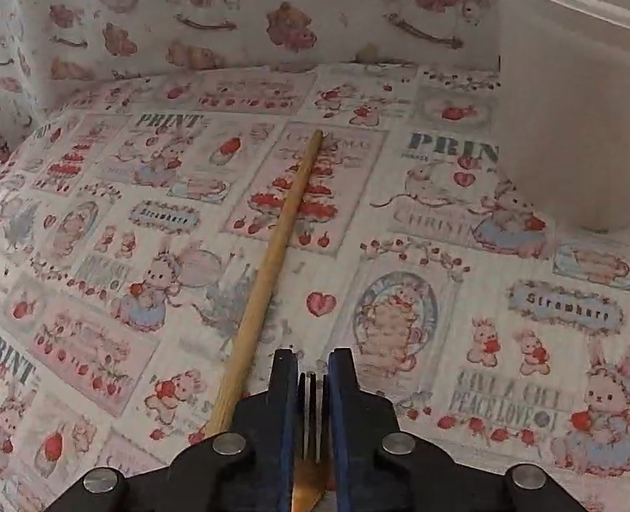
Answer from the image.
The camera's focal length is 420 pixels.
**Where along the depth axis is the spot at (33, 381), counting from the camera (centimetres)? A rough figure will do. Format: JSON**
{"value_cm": 15}

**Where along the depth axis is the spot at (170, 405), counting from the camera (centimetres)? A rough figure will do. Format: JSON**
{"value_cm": 13}

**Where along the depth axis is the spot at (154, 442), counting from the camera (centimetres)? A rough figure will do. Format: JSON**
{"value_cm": 13}

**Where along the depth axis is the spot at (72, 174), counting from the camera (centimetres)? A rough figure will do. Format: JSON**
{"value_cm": 23}

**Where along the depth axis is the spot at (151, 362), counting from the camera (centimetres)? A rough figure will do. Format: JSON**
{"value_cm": 15}

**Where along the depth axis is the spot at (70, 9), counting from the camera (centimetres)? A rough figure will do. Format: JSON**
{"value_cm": 23}

